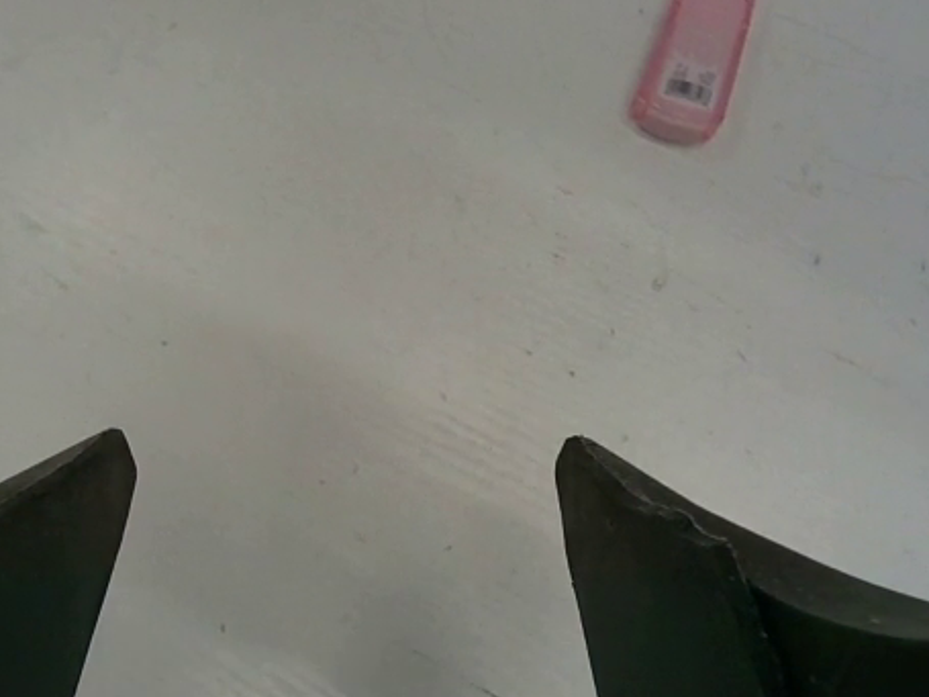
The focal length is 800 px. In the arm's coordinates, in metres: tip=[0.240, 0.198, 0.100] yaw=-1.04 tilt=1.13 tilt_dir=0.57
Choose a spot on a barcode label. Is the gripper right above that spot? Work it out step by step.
Barcode label: pixel (691, 84)
Spot straight below the gripper: (377, 496)
Error right in the image ≈ 0.094 m
Error up in the image ≈ 0.120 m
Image right, in the arm's axes = (cos(yaw), sin(yaw)) = (cos(-1.04), sin(-1.04)) = (0.506, -0.862)
Image up, in the arm's axes = (-sin(yaw), cos(yaw)) = (0.862, 0.506)
Move = error right · image right + error up · image up = 0.094 · (0.506, -0.862) + 0.120 · (0.862, 0.506) = (0.151, -0.020) m
Target = tip + move = (0.240, 0.198) + (0.151, -0.020) = (0.391, 0.178) m
Length of the move = √(0.151² + (-0.020)²) = 0.152 m
Lined up (within 0.02 m)? 0.152 ≥ 0.02, so no
